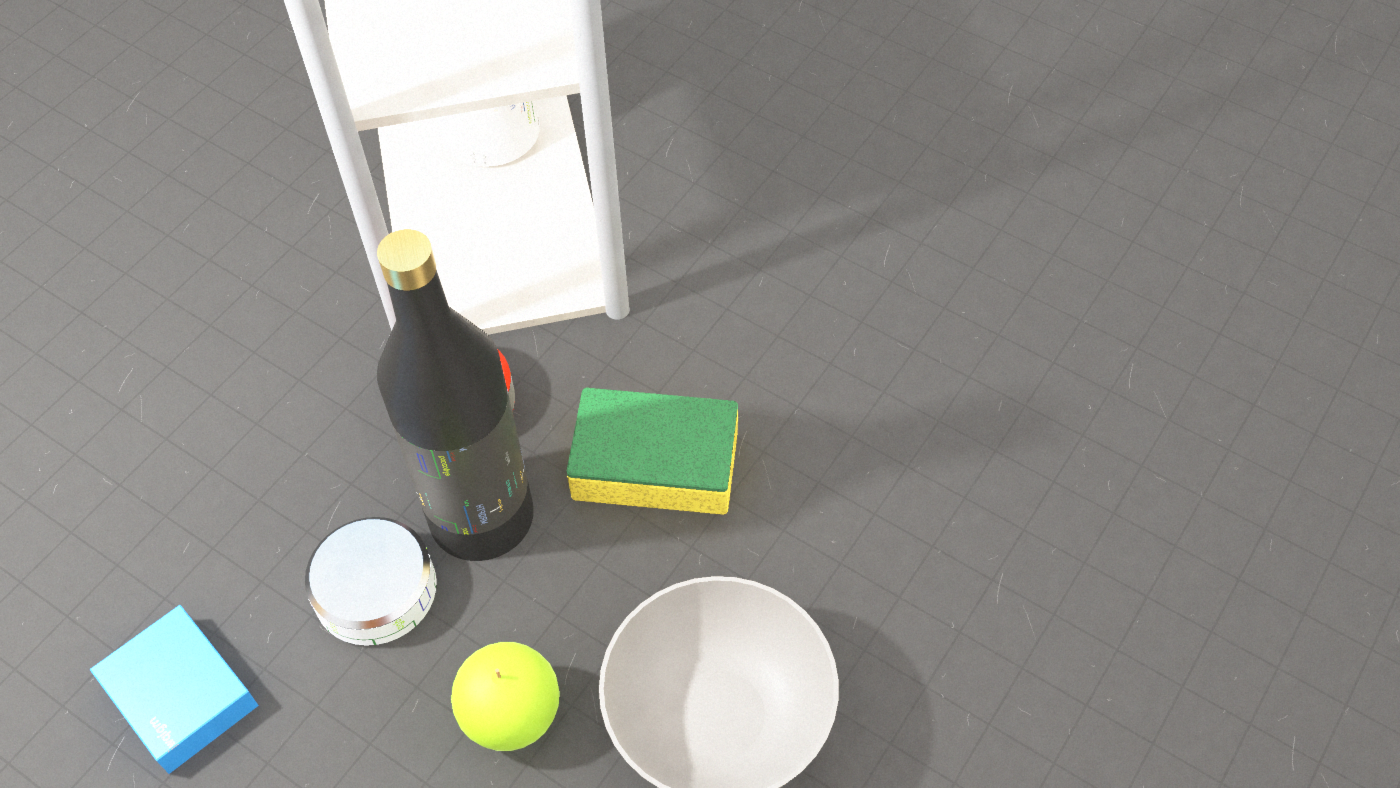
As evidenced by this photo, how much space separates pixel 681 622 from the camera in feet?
3.233

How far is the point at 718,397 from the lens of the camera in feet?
3.657

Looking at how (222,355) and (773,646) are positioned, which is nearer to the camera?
(773,646)

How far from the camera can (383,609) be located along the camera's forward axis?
3.227ft

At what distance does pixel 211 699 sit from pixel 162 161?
1.691 feet

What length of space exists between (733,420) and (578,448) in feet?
0.369

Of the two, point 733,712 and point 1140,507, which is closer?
point 733,712

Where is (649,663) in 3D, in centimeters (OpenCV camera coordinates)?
(-3.4, 17.9, 97.8)

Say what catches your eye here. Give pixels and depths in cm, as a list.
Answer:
- can (371, 581): 99.5 cm
- bottle (450, 410): 88.5 cm

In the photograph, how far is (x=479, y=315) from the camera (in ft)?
3.772

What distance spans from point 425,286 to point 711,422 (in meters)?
0.296

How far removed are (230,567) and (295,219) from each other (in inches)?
12.60

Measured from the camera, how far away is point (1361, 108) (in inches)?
49.90

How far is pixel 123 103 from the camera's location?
4.250 feet

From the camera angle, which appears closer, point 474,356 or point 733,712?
point 474,356

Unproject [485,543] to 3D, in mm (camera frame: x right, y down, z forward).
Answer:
(-149, 104, 1022)

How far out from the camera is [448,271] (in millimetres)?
1174

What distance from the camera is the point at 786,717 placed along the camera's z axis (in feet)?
3.167
